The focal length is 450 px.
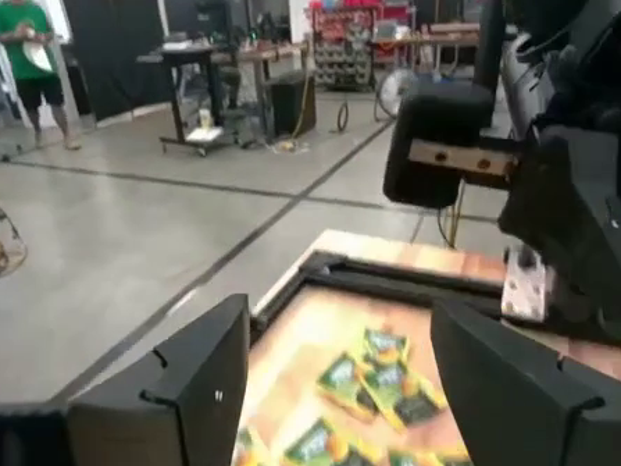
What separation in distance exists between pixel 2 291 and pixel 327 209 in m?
1.973

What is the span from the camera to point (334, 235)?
2.690 ft

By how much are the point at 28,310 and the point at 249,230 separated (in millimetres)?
1280

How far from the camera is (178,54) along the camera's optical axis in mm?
4033

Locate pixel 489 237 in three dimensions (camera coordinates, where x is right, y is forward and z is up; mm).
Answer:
(1025, 2584, -24)

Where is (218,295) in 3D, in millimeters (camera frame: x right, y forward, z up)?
(-457, 2236, -312)

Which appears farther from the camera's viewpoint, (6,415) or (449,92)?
(449,92)

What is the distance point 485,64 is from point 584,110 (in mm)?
753

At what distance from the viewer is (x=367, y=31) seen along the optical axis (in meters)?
5.538

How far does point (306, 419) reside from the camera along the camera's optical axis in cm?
46.5

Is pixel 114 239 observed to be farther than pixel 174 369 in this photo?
Yes

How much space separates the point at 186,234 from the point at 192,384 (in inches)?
115.23

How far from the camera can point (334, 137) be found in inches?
183.46

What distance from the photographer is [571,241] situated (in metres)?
0.184

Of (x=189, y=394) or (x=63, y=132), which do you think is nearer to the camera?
(x=189, y=394)

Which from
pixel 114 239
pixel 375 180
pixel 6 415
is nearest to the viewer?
pixel 6 415

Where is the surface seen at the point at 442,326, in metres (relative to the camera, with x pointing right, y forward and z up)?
(0.029, 0.100, -0.021)

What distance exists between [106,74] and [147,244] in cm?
359.5

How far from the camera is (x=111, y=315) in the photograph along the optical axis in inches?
84.56

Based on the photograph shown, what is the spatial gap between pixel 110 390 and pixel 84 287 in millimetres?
2627

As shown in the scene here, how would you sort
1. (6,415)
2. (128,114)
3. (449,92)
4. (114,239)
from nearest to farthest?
(6,415)
(449,92)
(114,239)
(128,114)

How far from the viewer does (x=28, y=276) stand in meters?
2.538

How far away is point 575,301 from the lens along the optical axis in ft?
1.769
